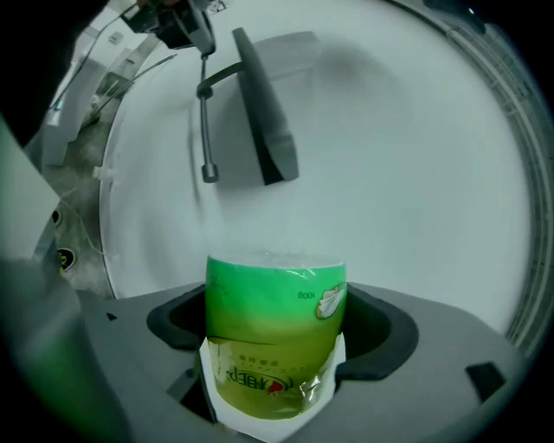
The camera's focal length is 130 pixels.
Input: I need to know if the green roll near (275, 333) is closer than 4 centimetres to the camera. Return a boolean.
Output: false
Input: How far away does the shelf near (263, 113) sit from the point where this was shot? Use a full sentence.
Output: The shelf near (263, 113) sits 8.3 centimetres from the camera.
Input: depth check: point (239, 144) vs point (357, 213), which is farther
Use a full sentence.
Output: Between point (357, 213) and point (239, 144), the one that lies farther from the camera is point (239, 144).
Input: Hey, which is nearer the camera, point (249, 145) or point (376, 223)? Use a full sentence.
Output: Between point (376, 223) and point (249, 145), the nearer to the camera turns out to be point (376, 223).
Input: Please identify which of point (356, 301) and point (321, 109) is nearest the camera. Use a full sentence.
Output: Of the two, point (356, 301) and point (321, 109), the one nearest the camera is point (356, 301).
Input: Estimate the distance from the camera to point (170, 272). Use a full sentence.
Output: By my estimate, point (170, 272) is 23.3 centimetres from the camera.
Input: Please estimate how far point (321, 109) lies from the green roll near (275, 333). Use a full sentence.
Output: The estimated distance from the green roll near (275, 333) to point (321, 109) is 26.2 centimetres.
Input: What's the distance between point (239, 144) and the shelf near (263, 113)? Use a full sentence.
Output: The straight-line distance between point (239, 144) and the shelf near (263, 113) is 12.4 centimetres.
